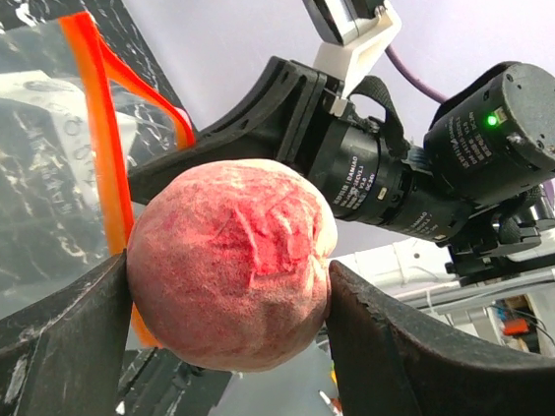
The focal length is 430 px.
proximity winner pixel (427, 44) vs pixel (195, 201): pixel (195, 201)
farther target (pixel (319, 225), pixel (282, 25)): pixel (282, 25)
pixel (159, 220) depth value (centimeters): 11
pixel (228, 168) distance to camera (centimeters): 12
viewer distance to pixel (367, 322) (centimeters): 10
